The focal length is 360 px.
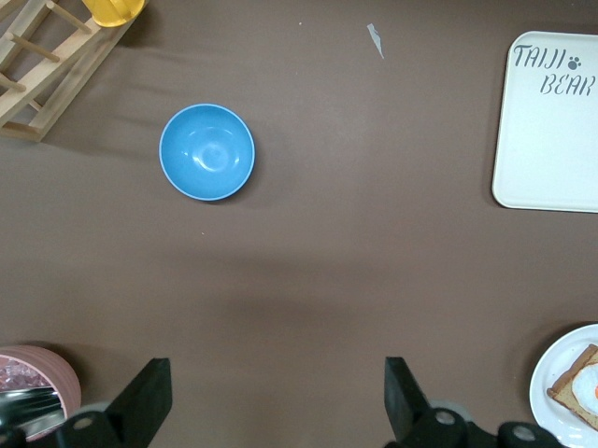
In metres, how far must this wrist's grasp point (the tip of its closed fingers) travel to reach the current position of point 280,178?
0.423

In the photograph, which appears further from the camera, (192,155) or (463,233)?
(463,233)

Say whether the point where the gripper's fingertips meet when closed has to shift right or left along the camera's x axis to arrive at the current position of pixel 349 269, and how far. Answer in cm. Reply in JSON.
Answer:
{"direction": "right", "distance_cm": 8.7}

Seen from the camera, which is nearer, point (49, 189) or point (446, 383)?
point (49, 189)

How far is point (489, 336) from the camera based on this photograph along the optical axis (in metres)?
0.600

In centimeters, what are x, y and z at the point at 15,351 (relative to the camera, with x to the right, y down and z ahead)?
(-42.3, 18.2, 53.0)

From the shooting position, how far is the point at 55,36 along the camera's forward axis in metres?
0.531

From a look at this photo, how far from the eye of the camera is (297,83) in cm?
54.4

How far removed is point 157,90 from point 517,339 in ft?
2.307

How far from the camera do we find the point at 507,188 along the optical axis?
1.857 ft

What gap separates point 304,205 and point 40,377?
0.486 m

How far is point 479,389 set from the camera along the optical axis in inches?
24.09

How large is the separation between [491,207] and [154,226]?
0.534 meters

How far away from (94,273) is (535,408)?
75.3 centimetres

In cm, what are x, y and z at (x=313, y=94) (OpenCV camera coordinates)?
(1.7, -20.2, 54.7)

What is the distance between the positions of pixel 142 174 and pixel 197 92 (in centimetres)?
15.1

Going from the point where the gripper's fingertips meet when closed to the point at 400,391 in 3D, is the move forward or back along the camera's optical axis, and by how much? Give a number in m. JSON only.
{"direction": "back", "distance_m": 0.043}

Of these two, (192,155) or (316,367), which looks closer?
(192,155)

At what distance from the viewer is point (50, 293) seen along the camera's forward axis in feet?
1.909

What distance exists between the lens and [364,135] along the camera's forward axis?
0.556 metres

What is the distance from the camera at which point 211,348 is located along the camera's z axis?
23.50 inches

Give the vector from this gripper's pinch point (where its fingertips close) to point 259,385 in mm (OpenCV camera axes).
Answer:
(-61, 203, 442)

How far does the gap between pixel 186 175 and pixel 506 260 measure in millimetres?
523

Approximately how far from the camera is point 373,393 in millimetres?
610

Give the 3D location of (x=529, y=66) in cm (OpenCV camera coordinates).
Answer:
(34.3, -24.4, 54.1)
